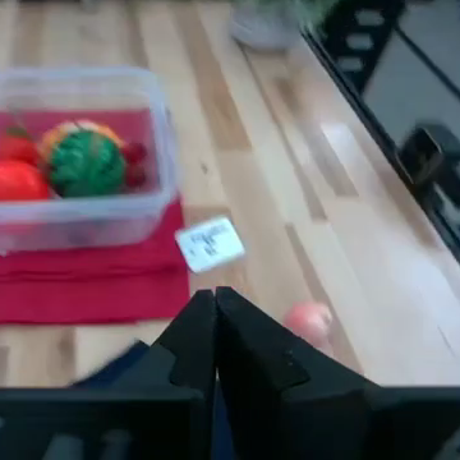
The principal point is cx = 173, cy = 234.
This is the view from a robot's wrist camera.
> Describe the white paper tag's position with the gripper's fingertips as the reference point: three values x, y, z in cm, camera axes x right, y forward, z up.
(1.9, 23.2, 1.2)
